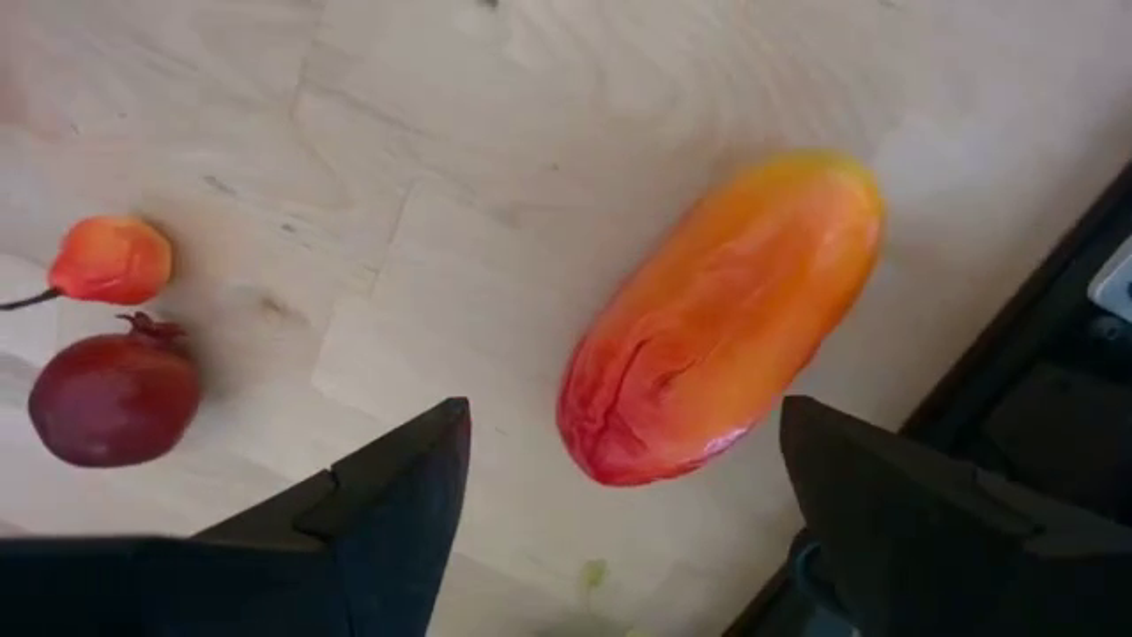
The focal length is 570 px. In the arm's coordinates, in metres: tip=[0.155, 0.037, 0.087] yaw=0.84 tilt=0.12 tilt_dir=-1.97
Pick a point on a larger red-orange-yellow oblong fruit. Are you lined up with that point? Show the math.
Larger red-orange-yellow oblong fruit: pixel (710, 330)
Where the gripper would land: (627, 313)
Gap right in the picture ≈ 0.022 m
Gap up in the picture ≈ 0.000 m
Picture right, in the arm's axes = (cos(yaw), sin(yaw)) = (cos(0.84), sin(0.84)) = (0.667, 0.745)
Picture up, in the arm's axes = (-sin(yaw), cos(yaw)) = (-0.745, 0.667)
Move = gap right · picture right + gap up · picture up = 0.022 · (0.667, 0.745) + 0.000 · (-0.745, 0.667) = (0.015, 0.016) m
New position = tip + move = (0.155, 0.037) + (0.015, 0.016) = (0.170, 0.053) m
Distance to move = √(0.015² + 0.016²) = 0.022 m
Lined up (within 0.02 m)? 0.022 ≥ 0.02, so no
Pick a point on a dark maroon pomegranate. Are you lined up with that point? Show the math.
Dark maroon pomegranate: pixel (115, 391)
Where the gripper would land: (627, 313)
Gap right in the picture ≈ -0.168 m
Gap up in the picture ≈ -0.034 m
Picture right, in the arm's axes = (cos(yaw), sin(yaw)) = (cos(0.84), sin(0.84)) = (0.667, 0.745)
Picture up, in the arm's axes = (-sin(yaw), cos(yaw)) = (-0.745, 0.667)
Move = gap right · picture right + gap up · picture up = -0.168 · (0.667, 0.745) + (-0.034) · (-0.745, 0.667) = (-0.087, -0.148) m
New position = tip + move = (0.155, 0.037) + (-0.087, -0.148) = (0.068, -0.111) m
Distance to move = √((-0.087)² + (-0.148)²) = 0.172 m
Lined up (within 0.02 m)? 0.172 ≥ 0.02, so no
